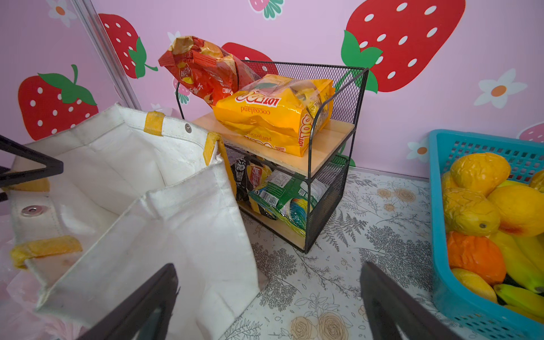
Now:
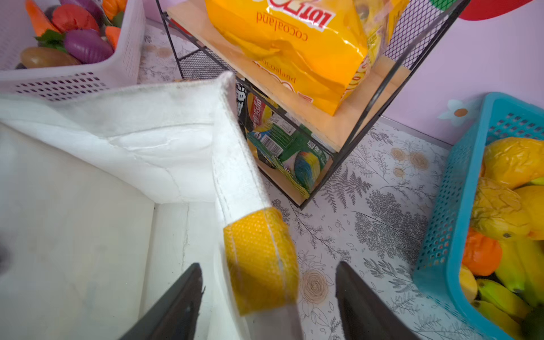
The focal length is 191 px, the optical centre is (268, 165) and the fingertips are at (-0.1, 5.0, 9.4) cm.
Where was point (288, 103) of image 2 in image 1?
[270, 155]
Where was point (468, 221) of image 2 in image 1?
[443, 220]
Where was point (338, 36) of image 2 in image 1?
[285, 107]
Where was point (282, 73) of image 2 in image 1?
[262, 137]
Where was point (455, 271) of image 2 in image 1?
[445, 268]
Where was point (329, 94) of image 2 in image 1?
[291, 140]
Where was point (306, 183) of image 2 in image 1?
[303, 224]
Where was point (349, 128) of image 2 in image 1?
[316, 162]
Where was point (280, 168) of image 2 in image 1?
[279, 216]
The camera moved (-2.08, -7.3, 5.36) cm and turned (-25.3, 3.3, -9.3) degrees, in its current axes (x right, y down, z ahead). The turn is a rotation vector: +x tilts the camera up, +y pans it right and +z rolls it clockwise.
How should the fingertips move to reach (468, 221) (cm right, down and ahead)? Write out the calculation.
In image 1: (443, 220)
Lens distortion: small
With the camera's turn undone = (443, 220) rotated by (25.3, -3.3, 9.3) degrees = (412, 158)
Parallax in y = 158 - 221 = -63 px
Pixels from centre = 158 - 165 = -7 px
Depth = (focal length · move down - pixels from centre · move ahead) / parallax = (191 · (-7.3) - (-7) · 5.36) / (-63) = (-1394.3 - (-37.52)) / (-63) = -1356.78 / (-63) = 21.5 cm
Right of the camera ≈ 22.6 cm
Down from the camera ≈ 5.9 cm
From the fingertips = (right, down, depth) - fingertips = (22.6, 5.9, 21.5) - (-0.1, 5.0, 9.4) = (22.7, 0.9, 12.1) cm
Is that point where the fingertips would close? no
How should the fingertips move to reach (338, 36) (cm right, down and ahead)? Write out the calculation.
In image 1: (285, 107)
Lens distortion: small
With the camera's turn undone = (285, 107) rotated by (25.3, -3.3, 9.3) degrees = (297, -3)
Parallax in x = 297 - 338 = -41 px
Pixels from centre = 297 - 268 = 29 px
Depth = (focal length · move right - pixels from centre · move ahead) / parallax = (191 · (-2.08) - 29 · 5.36) / (-41) = (-397.28 - 155.44) / (-41) = -552.72 / (-41) = 13.5 cm
Right of the camera ≈ 4.9 cm
Down from the camera ≈ -8.6 cm
From the fingertips = (right, down, depth) - fingertips = (4.9, -8.6, 13.5) - (-0.1, 5.0, 9.4) = (5.0, -13.6, 4.1) cm
Is that point where the fingertips would close? no
